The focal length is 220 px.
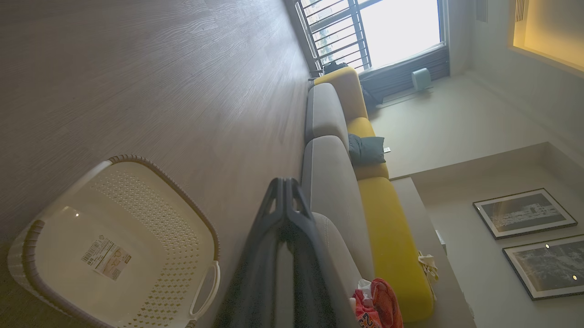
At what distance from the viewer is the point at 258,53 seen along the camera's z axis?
4.708 feet

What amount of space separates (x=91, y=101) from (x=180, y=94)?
269mm

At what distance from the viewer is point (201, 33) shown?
904mm

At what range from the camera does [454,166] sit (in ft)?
6.683

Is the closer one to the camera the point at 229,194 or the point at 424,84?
the point at 229,194

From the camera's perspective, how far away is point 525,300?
4.346 ft

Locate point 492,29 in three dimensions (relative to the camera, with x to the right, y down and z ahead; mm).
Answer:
(2192, -1385, 2291)

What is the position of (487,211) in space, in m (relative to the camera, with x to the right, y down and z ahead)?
(1.669, 0.460, 1.833)

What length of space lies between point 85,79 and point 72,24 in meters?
0.127

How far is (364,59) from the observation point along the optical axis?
3208 mm

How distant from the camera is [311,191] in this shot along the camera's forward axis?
1.353 metres

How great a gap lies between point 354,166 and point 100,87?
6.015ft

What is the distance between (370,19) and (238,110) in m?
2.813

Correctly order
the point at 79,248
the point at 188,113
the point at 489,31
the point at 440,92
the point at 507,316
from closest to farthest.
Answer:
the point at 79,248 → the point at 188,113 → the point at 507,316 → the point at 489,31 → the point at 440,92

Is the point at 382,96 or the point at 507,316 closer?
the point at 507,316

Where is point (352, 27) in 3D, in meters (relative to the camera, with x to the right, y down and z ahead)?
(0.849, -1.774, 3.017)

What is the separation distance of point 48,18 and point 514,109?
130.18 inches

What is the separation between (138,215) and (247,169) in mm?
527

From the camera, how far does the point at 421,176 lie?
2138 millimetres

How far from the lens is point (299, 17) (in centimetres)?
285.7

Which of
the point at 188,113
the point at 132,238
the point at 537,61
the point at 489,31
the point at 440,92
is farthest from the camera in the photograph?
the point at 440,92

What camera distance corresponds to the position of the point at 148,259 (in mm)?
479

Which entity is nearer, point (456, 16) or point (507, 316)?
point (507, 316)
